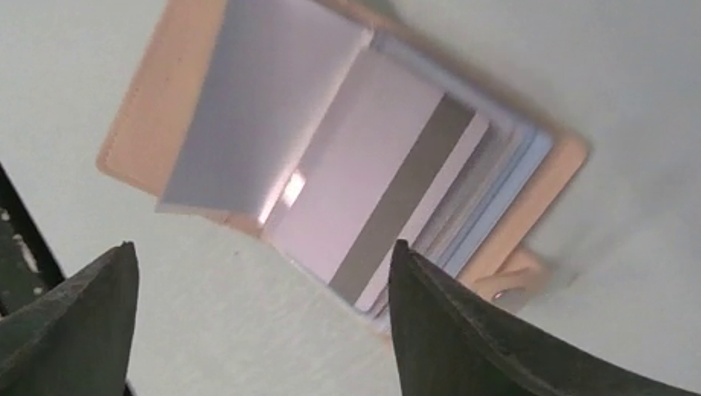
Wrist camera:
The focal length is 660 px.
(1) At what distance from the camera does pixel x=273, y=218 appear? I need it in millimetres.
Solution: 265 mm
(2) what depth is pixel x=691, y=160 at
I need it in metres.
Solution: 0.216 m
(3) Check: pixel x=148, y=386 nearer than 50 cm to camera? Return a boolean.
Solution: true
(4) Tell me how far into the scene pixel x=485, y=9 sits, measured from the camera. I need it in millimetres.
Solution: 234 mm
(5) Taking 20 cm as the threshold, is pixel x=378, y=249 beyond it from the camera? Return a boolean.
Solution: true
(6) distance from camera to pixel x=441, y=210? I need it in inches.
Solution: 9.6 in
